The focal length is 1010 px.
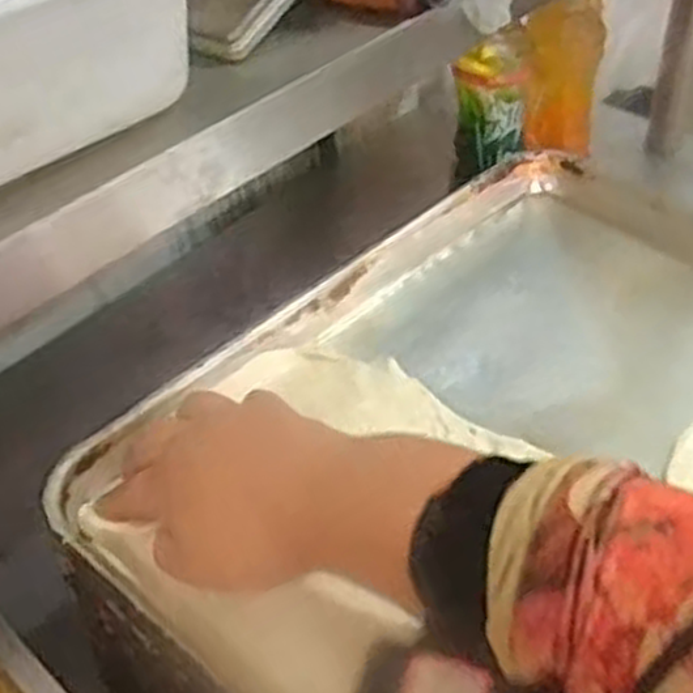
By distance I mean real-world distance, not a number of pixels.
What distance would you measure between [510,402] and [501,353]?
1.35 inches

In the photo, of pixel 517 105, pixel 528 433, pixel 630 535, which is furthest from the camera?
pixel 517 105

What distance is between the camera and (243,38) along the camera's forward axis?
0.553 meters

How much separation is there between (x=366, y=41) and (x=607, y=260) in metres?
0.198

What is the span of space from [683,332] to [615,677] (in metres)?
0.318

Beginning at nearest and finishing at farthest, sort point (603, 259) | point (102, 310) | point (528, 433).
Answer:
point (528, 433) < point (603, 259) < point (102, 310)

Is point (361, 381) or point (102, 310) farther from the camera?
point (102, 310)

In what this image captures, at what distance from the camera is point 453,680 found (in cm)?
32.1

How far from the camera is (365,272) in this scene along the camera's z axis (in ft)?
1.909

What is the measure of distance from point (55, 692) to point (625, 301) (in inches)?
14.35

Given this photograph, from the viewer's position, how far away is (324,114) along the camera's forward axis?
562 millimetres

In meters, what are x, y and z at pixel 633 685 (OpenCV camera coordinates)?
(0.084, 0.099, 0.291)

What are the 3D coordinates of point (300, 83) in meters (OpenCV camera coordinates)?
(-0.025, -0.142, 0.549)

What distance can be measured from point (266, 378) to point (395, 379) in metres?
0.068

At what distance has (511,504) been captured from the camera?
0.324 m

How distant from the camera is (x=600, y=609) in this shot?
0.296 metres

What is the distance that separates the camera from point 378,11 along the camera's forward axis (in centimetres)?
57.1

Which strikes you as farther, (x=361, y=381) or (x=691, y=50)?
(x=691, y=50)

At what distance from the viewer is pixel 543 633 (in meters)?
0.306

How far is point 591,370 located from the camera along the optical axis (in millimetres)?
545

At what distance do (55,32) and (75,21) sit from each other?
0.037ft

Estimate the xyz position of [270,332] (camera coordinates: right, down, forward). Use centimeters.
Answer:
(-4.0, -0.7, 54.9)

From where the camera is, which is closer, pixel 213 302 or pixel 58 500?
pixel 58 500
